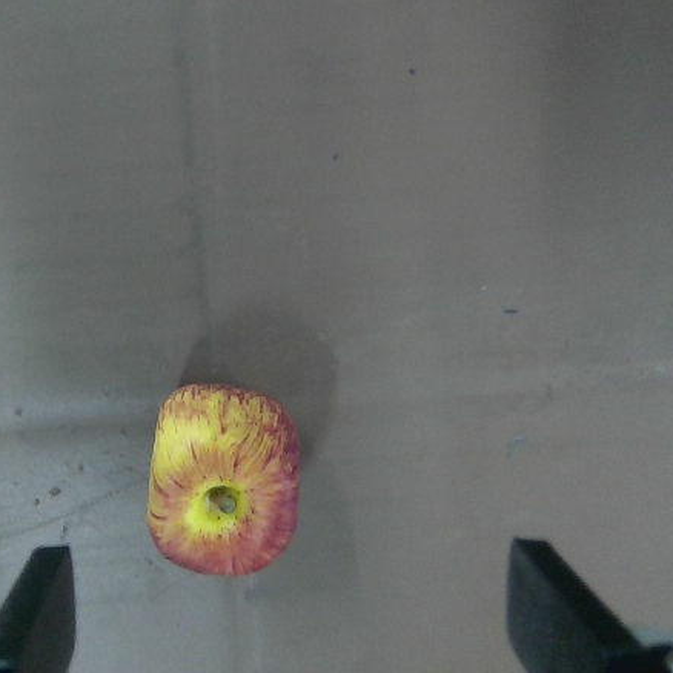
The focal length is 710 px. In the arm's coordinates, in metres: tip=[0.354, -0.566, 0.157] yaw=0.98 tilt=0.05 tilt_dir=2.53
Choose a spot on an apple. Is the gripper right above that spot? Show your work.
Apple: pixel (222, 515)
Where the gripper would land: (269, 451)
Error right in the image ~ -0.017 m
Error up in the image ~ -0.023 m
Image right, in the arm's axes = (cos(yaw), sin(yaw)) = (cos(0.98), sin(0.98)) = (0.557, 0.830)
Image up, in the arm's axes = (-sin(yaw), cos(yaw)) = (-0.830, 0.557)
Move = error right * image right + error up * image up = -0.017 * (0.557, 0.830) + (-0.023) * (-0.830, 0.557) = (0.010, -0.027) m
New position = tip + move = (0.354, -0.566) + (0.010, -0.027) = (0.364, -0.593) m
Distance to move = sqrt(0.010**2 + (-0.027)**2) = 0.029 m
Lined up (within 0.02 m)? 0.029 >= 0.02, so no
